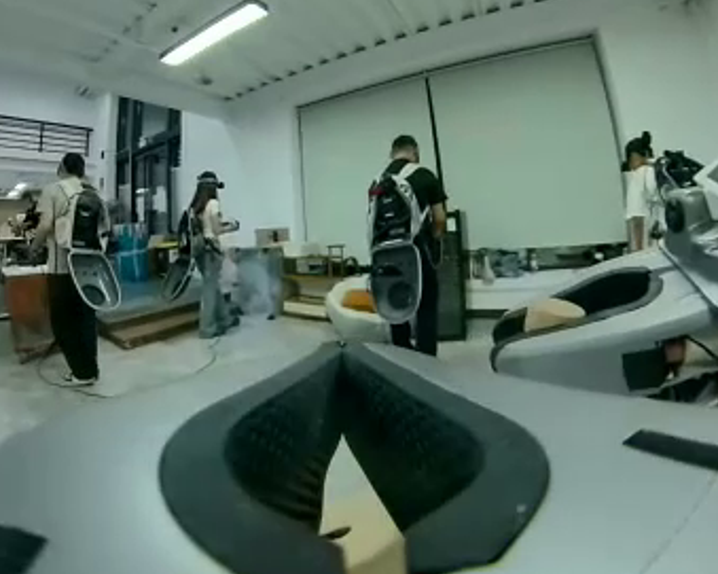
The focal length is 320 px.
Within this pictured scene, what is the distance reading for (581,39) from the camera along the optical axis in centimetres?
229.3

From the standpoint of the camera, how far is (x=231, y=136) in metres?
3.944

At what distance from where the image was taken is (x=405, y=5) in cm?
220.0

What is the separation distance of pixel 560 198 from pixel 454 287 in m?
1.534

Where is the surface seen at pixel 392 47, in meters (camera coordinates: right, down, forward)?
(0.423, -2.592, 2.836)

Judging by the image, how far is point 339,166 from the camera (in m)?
3.645

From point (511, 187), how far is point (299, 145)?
102.91 inches

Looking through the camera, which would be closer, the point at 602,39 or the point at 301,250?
the point at 602,39

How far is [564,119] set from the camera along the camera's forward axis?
8.686 feet

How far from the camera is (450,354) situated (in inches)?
97.27

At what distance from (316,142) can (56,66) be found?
122.93 inches

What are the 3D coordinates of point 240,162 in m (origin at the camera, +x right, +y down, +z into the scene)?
(-1.669, -1.688, 4.002)

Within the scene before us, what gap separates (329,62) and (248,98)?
4.316 ft

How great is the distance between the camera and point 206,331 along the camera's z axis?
3.277 metres

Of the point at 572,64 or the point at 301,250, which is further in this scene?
the point at 301,250

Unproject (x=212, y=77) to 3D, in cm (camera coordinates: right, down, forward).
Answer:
(-173.2, -237.4, 293.1)

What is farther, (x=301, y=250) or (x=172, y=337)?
(x=301, y=250)

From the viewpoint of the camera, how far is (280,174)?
381.9 centimetres

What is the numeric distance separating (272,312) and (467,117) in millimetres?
3111

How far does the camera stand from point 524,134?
9.302ft

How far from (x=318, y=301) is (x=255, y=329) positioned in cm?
81.0
